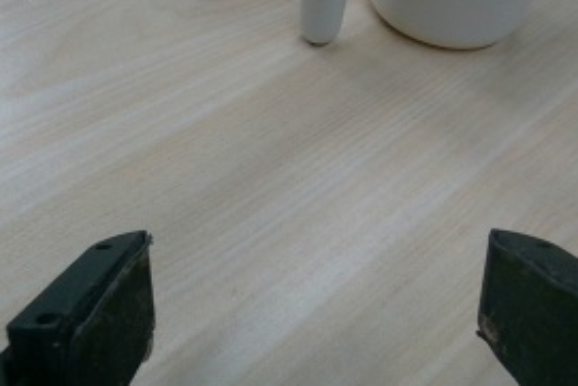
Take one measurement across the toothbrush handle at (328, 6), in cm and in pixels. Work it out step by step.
Real size: about 1.7 cm
Edge pixels: (301, 6), (344, 6)
Size in the image = 344 - 301 = 43 px
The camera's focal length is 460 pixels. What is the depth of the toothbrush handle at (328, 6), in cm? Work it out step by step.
Distance from the camera = focal length * real size / size in the image = 460 * 1.7 / 43 = 18.2 cm
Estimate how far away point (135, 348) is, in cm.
8.5
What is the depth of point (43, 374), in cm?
6.2
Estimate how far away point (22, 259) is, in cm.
13.4
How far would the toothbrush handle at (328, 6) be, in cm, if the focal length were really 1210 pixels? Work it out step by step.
Distance from the camera = focal length * real size / size in the image = 1210 * 1.7 / 43 = 47.8 cm
